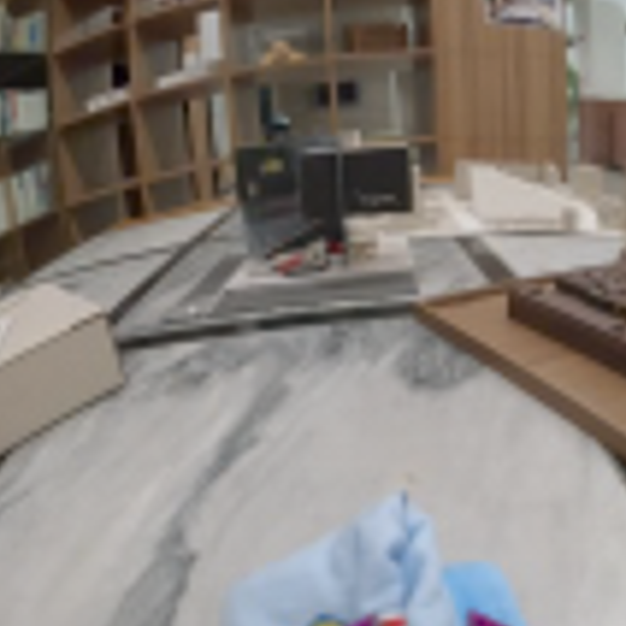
excess range of the spot at 587,256 relative to the spot at 221,404 - 31.3 cm
pixel of the grey-white marble table - 162,499
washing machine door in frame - No
